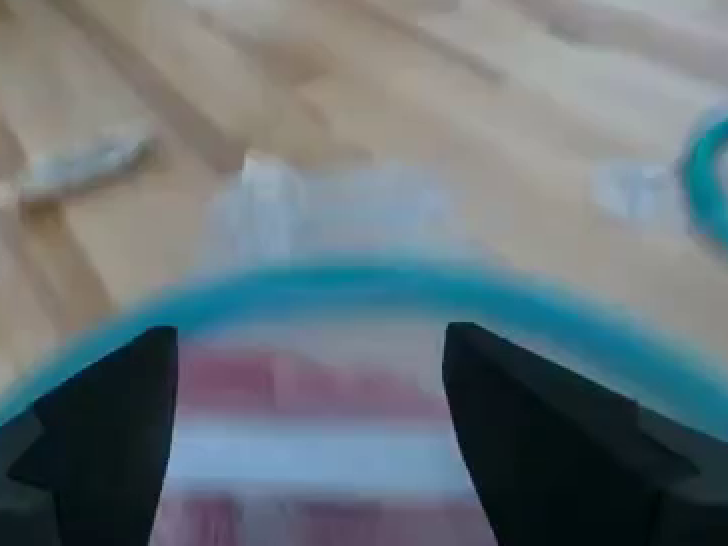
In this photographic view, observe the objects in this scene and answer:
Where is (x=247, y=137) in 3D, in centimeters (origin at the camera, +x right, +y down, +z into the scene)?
(-5.7, -6.6, 31.0)

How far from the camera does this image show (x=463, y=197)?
27.3 cm

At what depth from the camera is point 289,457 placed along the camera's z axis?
18.4cm

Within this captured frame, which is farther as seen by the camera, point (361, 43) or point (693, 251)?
point (361, 43)

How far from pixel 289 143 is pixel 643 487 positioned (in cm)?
25.8

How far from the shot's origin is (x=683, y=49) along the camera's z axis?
13.28 inches

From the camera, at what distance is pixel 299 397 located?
199 mm

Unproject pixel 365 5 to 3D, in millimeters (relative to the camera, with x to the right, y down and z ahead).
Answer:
(0, -164, 397)

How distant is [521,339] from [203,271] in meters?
0.118

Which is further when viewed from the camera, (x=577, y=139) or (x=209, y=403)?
(x=577, y=139)

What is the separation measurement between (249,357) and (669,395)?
0.123 meters

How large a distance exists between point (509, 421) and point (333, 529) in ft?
0.306

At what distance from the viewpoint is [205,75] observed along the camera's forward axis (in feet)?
1.158

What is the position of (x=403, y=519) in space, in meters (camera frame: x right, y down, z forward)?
(0.009, 0.061, 0.169)

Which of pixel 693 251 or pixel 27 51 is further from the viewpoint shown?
pixel 27 51

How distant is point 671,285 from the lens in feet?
0.780

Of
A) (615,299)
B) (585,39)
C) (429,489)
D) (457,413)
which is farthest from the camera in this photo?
(585,39)

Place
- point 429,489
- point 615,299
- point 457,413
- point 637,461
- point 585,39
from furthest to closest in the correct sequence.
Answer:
point 585,39
point 615,299
point 429,489
point 457,413
point 637,461

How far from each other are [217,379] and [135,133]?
0.559 ft

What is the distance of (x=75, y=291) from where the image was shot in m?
0.245

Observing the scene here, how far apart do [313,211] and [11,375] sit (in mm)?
133

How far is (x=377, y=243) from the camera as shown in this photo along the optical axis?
0.842 feet

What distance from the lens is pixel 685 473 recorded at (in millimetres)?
67
